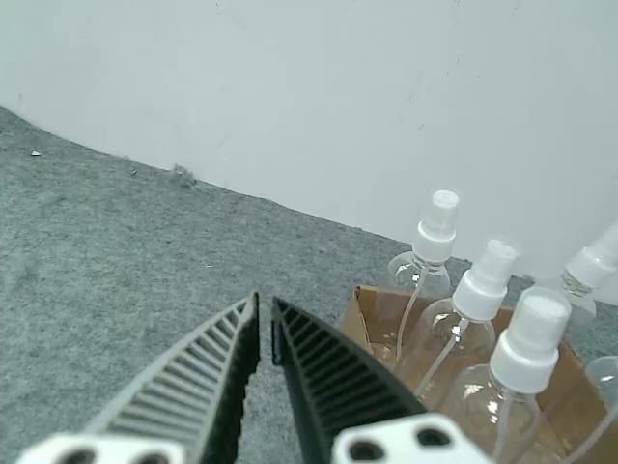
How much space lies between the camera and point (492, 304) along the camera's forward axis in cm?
21.9

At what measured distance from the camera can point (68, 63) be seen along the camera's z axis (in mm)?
460

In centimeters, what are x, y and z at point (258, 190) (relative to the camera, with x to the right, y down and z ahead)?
(-5.7, -5.1, 49.5)

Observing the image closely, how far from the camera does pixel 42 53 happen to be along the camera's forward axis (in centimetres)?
45.9

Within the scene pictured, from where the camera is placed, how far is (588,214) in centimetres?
43.5

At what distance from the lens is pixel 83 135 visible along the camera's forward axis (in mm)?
502

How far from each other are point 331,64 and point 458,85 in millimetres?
119

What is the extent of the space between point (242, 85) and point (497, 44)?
23.7cm

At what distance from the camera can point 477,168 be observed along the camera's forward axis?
1.441 feet

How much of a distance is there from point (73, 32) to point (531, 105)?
45.2 centimetres

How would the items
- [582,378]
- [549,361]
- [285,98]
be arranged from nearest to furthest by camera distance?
[549,361]
[582,378]
[285,98]

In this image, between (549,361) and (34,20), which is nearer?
(549,361)

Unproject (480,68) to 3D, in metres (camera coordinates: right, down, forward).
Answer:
(0.154, -0.149, 0.390)

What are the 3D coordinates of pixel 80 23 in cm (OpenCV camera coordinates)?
(-22.9, -21.3, 43.9)

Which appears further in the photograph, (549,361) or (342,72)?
(342,72)

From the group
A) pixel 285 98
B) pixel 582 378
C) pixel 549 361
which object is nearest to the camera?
pixel 549 361

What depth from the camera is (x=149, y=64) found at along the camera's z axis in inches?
17.51

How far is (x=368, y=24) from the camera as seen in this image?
0.391 metres

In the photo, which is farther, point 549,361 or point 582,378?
point 582,378

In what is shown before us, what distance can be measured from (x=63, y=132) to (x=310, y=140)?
0.946 feet

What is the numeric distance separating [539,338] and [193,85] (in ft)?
1.287

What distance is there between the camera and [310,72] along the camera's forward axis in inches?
16.61
